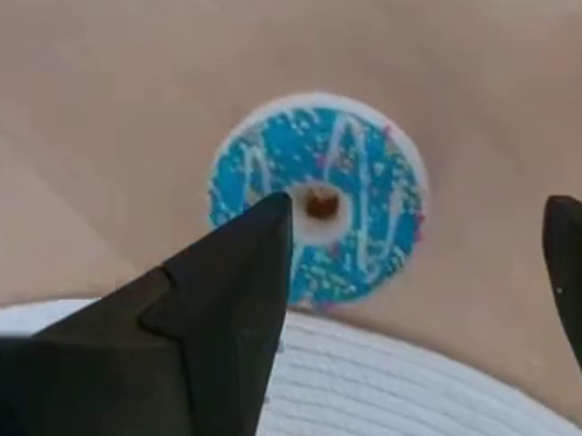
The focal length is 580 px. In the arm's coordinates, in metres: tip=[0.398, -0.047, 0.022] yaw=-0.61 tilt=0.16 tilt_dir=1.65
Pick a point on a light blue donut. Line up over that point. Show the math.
Light blue donut: at (313, 144)
Where the gripper would land: (424, 206)
Offset right in the image: about -0.024 m
Offset up in the image: about 0.014 m
Image right, in the arm's axes = (cos(yaw), sin(yaw)) = (cos(-0.61), sin(-0.61)) = (0.820, -0.573)
Image up, in the arm's axes = (-sin(yaw), cos(yaw)) = (0.573, 0.820)
Move = offset right * image right + offset up * image up = -0.024 * (0.820, -0.573) + 0.014 * (0.573, 0.820) = (-0.012, 0.025) m
Target = tip + move = (0.398, -0.047) + (-0.012, 0.025) = (0.386, -0.022) m
Length of the move = sqrt((-0.012)^2 + 0.025^2) = 0.028 m
Already lined up (within 0.02 m)? 0.028 >= 0.02, so no
